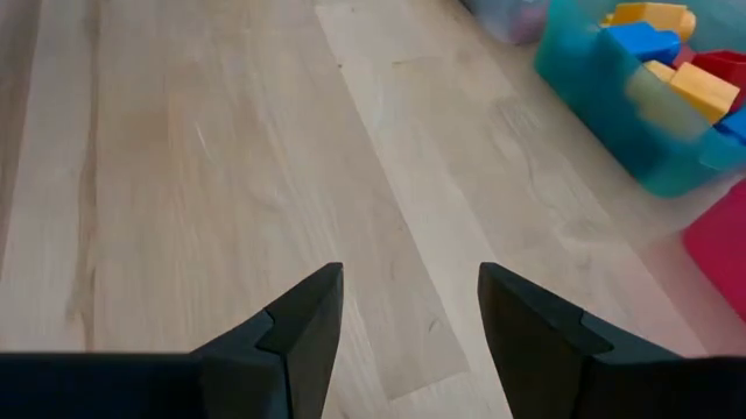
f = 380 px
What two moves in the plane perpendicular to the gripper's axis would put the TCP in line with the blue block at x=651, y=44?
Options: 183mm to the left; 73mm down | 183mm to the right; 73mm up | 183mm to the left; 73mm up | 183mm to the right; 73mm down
183mm to the right; 73mm up
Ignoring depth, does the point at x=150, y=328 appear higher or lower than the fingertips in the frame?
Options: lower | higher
lower
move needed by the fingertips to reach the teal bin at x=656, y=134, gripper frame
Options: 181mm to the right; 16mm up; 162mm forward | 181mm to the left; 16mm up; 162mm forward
181mm to the right; 16mm up; 162mm forward
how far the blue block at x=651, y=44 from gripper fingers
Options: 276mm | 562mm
276mm
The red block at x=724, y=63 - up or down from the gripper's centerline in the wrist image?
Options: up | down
up
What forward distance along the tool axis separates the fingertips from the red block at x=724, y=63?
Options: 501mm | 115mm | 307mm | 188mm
188mm
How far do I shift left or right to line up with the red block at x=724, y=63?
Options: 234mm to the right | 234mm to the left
234mm to the right
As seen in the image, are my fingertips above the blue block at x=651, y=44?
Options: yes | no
no
